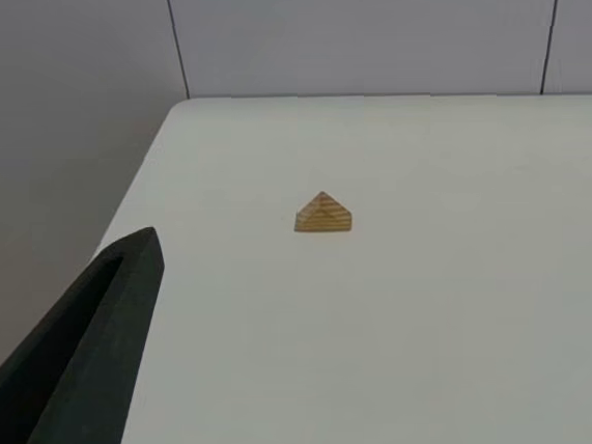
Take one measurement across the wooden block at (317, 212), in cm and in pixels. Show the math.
Real size ≈ 4.3 cm
Opposite edges: (299, 212), (349, 212)
Size in pixels = 349 - 299 = 50 px
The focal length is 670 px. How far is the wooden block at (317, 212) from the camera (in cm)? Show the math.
Distance = focal length * real size / size in pixels = 670 * 4.3 / 50 = 57.6 cm
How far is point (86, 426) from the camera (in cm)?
8.4
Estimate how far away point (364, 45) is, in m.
0.711
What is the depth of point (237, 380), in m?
0.445
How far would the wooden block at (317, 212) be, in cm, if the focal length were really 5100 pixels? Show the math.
Distance = focal length * real size / size in pixels = 5100 * 4.3 / 50 = 438.6 cm
